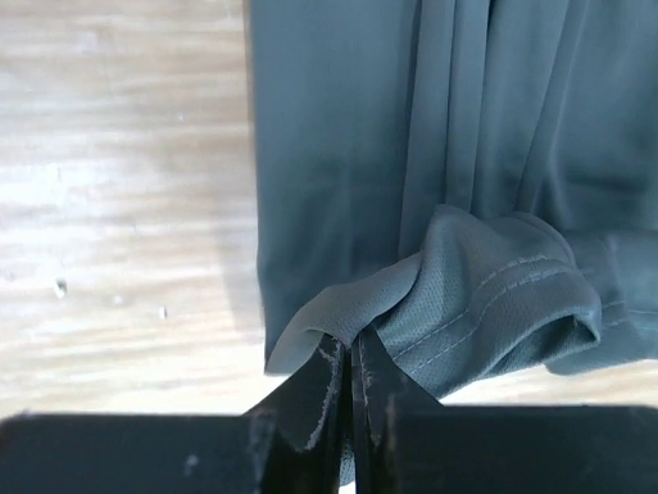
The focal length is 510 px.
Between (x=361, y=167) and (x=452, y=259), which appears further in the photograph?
(x=361, y=167)

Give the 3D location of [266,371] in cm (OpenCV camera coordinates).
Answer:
(-3.2, 6.5, 26.2)

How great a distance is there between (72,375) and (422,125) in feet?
0.672

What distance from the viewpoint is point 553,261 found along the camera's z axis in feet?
0.519

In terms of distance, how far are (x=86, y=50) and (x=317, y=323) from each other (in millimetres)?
141

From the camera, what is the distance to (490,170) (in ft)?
0.738

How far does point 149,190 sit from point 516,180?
164mm

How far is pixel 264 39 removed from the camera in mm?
199

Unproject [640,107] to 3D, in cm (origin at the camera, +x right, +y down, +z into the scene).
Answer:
(14.5, -6.5, 22.5)

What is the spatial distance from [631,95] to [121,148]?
0.739 feet

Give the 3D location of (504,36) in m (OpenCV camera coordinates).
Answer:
(0.072, -0.086, 0.204)

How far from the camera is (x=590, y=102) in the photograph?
223 millimetres

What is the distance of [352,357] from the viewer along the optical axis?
0.123 m

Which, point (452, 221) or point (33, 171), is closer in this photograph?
point (452, 221)

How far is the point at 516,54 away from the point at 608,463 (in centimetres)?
21.0

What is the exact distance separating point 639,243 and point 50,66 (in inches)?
8.98

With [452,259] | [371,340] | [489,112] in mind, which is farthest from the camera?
[489,112]

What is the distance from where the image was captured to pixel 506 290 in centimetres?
15.2

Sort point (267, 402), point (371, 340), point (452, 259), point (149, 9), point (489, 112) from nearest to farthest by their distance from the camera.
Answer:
1. point (267, 402)
2. point (371, 340)
3. point (452, 259)
4. point (149, 9)
5. point (489, 112)

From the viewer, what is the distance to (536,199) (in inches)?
9.15

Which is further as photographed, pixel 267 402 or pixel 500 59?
pixel 500 59

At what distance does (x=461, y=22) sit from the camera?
199 millimetres

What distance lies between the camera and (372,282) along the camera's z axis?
155mm
